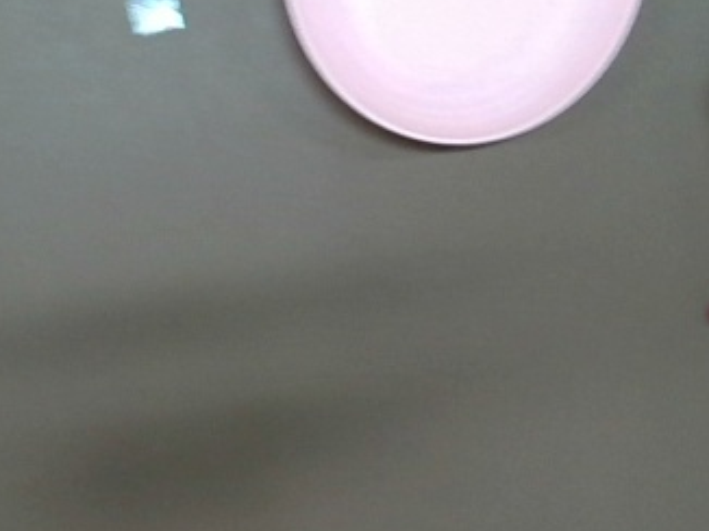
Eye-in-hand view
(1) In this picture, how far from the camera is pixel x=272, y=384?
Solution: 51.0 centimeters from the camera.
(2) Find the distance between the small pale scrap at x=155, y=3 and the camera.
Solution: About 46.6 centimeters from the camera.
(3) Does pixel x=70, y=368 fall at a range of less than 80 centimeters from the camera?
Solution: yes
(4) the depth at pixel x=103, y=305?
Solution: Roughly 48.2 centimeters.
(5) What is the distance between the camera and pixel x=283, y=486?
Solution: Close to 52.1 centimeters.
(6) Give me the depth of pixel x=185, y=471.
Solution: Looks like 50.6 centimeters.
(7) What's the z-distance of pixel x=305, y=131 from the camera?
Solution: 49.3 centimeters.
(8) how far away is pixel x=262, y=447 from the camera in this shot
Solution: Looks like 51.4 centimeters.
